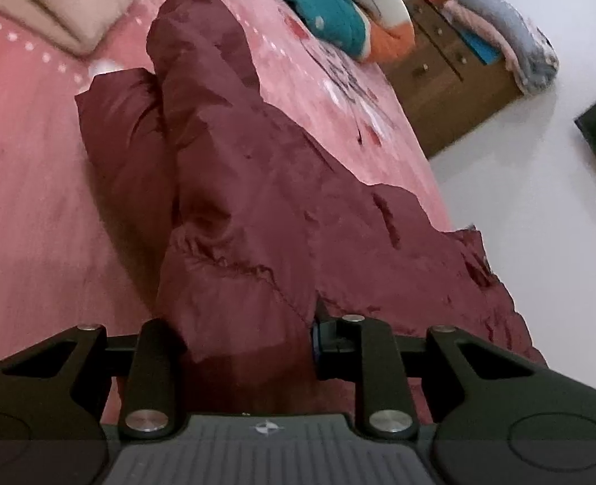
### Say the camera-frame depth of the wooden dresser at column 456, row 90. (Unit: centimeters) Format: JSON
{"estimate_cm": 151.2}

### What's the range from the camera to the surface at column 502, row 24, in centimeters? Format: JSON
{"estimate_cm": 132.6}

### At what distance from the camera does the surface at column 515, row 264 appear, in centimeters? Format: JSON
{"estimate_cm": 138.0}

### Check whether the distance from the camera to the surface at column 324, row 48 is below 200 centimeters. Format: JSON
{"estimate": true}

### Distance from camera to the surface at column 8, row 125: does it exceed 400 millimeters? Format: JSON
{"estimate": false}

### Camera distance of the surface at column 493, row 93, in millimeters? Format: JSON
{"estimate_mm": 1526}

